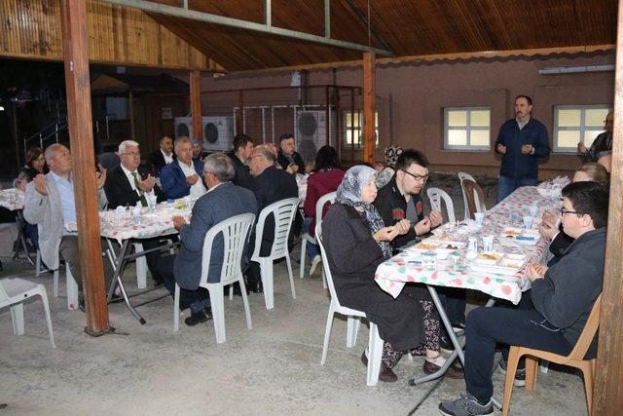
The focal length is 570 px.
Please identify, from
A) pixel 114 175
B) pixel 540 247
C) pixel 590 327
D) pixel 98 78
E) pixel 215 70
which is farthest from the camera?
pixel 98 78

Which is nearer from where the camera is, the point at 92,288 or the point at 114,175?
the point at 92,288

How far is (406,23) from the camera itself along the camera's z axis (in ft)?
25.8

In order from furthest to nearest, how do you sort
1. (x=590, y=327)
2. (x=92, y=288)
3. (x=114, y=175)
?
1. (x=114, y=175)
2. (x=92, y=288)
3. (x=590, y=327)

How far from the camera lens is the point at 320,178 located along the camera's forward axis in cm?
560

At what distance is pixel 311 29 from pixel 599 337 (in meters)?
7.04

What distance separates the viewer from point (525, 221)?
4012 mm

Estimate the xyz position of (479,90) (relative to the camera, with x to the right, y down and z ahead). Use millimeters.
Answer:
(3254, -2283, 11062)

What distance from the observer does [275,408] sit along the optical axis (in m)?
3.22

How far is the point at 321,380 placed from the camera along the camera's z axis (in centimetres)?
356

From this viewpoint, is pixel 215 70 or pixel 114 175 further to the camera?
pixel 215 70

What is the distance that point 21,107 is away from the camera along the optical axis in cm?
1792

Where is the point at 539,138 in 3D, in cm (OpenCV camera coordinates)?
(269, -81, 672)

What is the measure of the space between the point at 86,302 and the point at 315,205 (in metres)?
2.29

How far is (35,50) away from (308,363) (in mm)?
5849

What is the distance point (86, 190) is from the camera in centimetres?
411

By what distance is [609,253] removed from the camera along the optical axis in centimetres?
214

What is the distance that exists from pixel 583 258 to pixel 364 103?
5801 mm

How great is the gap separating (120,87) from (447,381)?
14.7 metres

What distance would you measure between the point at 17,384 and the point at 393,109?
32.4 ft

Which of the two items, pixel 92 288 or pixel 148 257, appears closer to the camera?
pixel 92 288

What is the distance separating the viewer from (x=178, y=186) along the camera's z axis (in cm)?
611

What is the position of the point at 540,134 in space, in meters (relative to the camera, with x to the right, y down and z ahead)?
(2.70, -0.86, 6.71)
